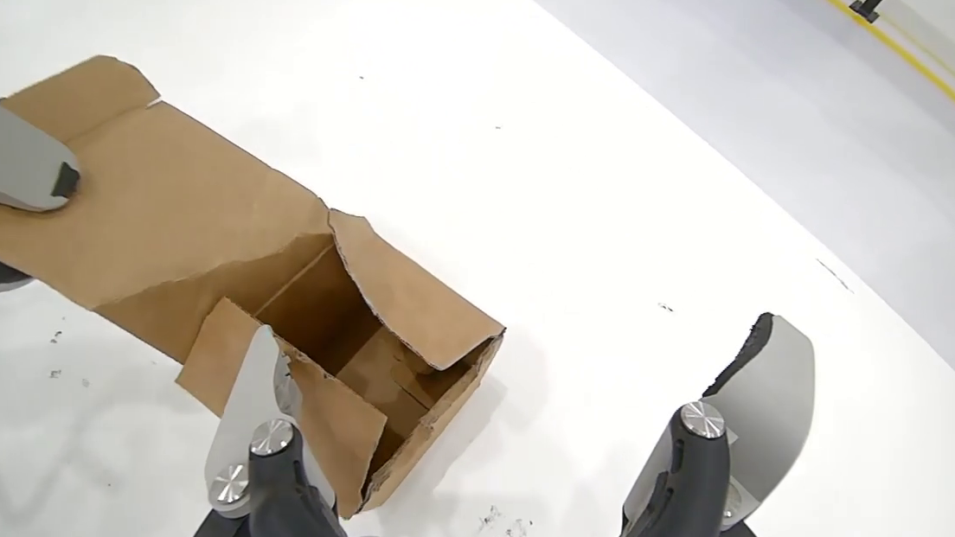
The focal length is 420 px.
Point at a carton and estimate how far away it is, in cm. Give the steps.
Position in the image: (180, 238)
Edges: (161, 350), (288, 177)
Apparent size = sqrt((288 - 161)^2 + (350 - 177)^2) = 215 px
Physical size: about 7.0 cm
Depth = focal length * physical size / apparent size = 420 * 7.0 / 215 = 13.7 cm
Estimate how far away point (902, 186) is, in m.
1.325
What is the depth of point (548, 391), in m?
0.236
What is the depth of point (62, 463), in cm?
19.3
